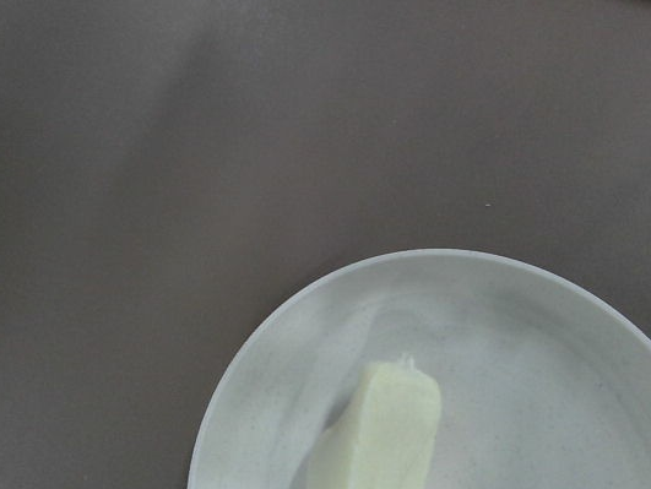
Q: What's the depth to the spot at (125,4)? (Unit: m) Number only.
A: 0.39
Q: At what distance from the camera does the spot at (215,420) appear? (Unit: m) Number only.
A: 0.24
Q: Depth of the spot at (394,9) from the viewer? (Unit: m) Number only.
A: 0.32
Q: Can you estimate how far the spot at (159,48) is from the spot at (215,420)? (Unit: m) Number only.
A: 0.24
